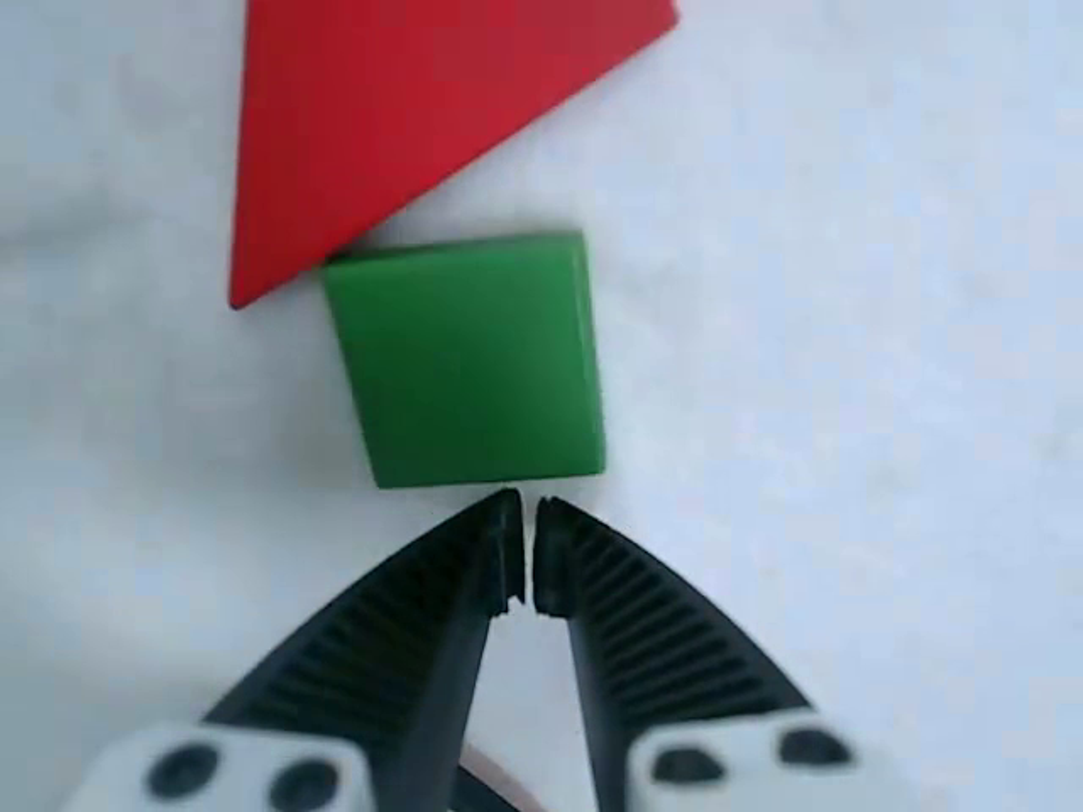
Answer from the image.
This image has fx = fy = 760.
### How broad is the green square in inches? Tell me briefly.
Close to 1.4 in.

### What's the range from the camera to the red triangle in inches? Tell me briefly.
It's about 3.7 in away.

### Guess how far the green square is from the lens. (in inches) Tell me briefly.
That's 4.1 in.

